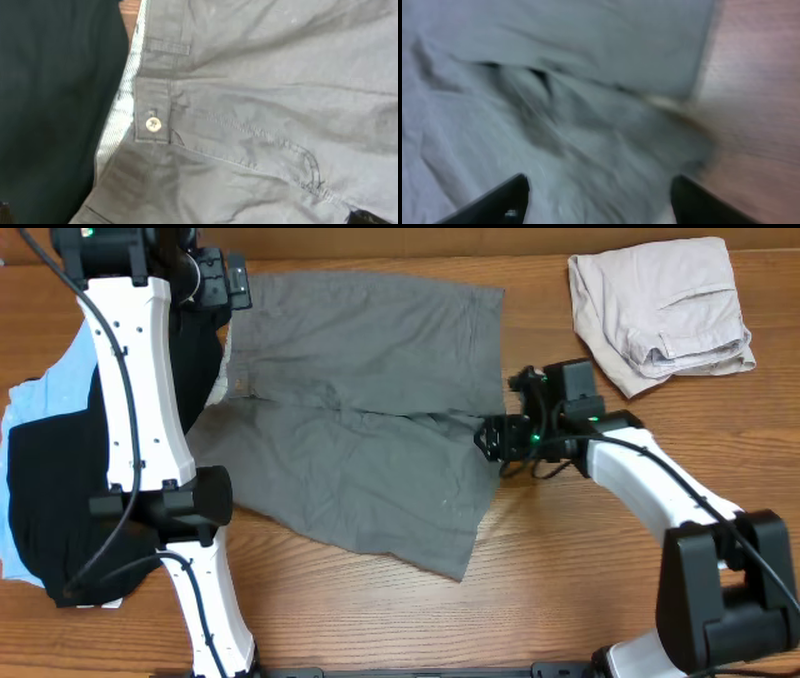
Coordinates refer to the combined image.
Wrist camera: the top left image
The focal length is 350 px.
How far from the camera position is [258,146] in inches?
14.92

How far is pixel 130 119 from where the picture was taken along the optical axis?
368 mm

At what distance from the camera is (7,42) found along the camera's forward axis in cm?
33.6

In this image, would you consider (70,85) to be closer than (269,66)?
Yes

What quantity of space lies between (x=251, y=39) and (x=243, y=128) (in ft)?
0.318

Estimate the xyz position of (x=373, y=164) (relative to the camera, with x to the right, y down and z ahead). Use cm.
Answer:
(18.9, 5.7, 38.7)

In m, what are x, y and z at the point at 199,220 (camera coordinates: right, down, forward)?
(0.001, 0.116, 0.377)

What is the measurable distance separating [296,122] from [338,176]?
75 millimetres

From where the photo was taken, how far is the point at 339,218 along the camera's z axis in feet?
1.268

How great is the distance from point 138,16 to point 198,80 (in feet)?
0.308

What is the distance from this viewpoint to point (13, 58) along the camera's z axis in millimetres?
337

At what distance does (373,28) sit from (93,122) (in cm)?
31.7

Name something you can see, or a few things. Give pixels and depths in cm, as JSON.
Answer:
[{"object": "shorts", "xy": [298, 99], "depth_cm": 38.1}]

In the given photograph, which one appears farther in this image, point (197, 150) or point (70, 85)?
point (197, 150)

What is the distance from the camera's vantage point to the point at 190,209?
1.233 ft

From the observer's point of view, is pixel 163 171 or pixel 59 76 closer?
pixel 59 76

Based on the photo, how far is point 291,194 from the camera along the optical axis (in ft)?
1.255

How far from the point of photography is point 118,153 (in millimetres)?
369
